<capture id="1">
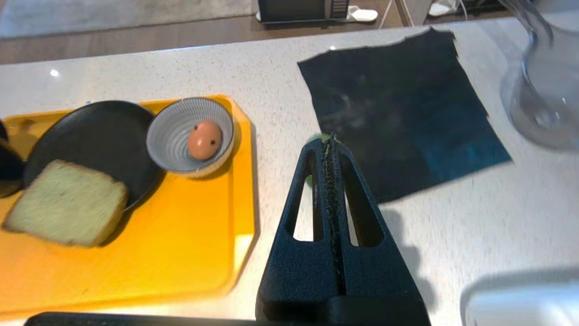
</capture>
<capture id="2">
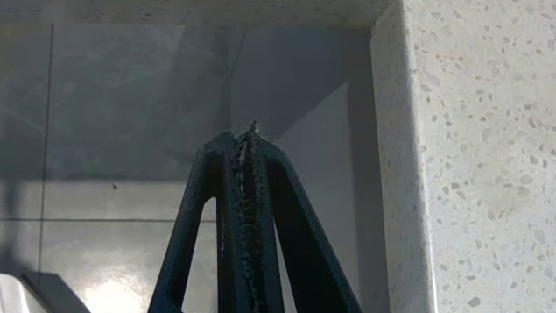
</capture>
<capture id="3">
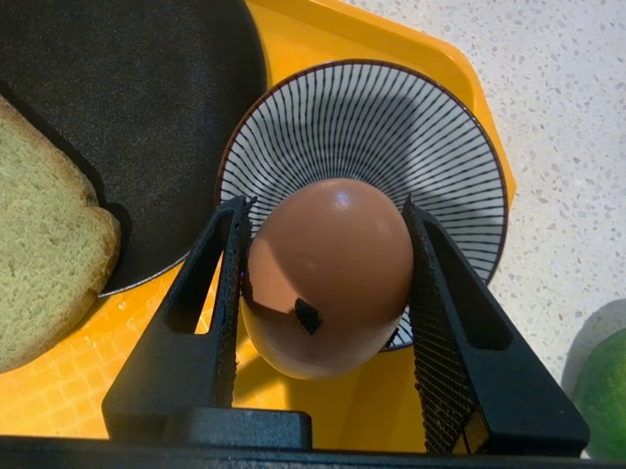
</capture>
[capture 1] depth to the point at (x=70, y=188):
41.4 centimetres
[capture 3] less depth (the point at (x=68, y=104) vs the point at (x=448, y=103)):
the point at (x=448, y=103)
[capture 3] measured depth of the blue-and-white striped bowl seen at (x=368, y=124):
17.0 centimetres
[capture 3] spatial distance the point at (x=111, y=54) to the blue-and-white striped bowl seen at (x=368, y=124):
12.7 centimetres
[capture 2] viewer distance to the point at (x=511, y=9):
26.3 centimetres
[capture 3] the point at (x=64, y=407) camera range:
19.3 centimetres
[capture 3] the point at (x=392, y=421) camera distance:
18.0 centimetres
